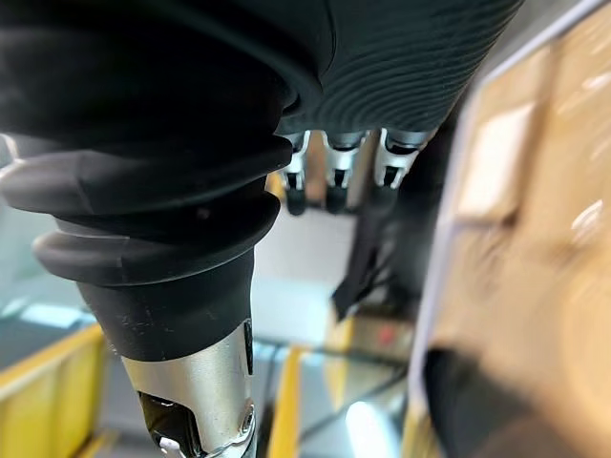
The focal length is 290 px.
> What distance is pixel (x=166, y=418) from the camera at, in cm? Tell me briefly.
Roughly 8 cm from the viewpoint.
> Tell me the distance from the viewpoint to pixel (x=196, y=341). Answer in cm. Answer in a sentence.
That's 7 cm.
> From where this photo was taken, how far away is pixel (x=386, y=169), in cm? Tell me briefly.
Somewhere near 15 cm.
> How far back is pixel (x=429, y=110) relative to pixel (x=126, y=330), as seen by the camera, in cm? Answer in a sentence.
It's 2 cm deeper.
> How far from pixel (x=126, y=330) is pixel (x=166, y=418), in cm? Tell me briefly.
approx 3 cm
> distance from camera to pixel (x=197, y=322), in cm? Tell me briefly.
7 cm.
